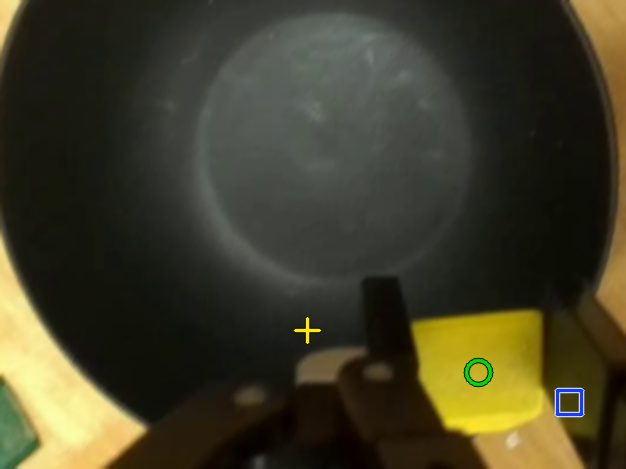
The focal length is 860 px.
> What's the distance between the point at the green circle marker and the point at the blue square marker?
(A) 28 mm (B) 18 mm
B
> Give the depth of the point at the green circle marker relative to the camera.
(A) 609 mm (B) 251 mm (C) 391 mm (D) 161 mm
D
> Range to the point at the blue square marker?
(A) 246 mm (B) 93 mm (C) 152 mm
C
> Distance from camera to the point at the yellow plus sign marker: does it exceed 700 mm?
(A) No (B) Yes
A
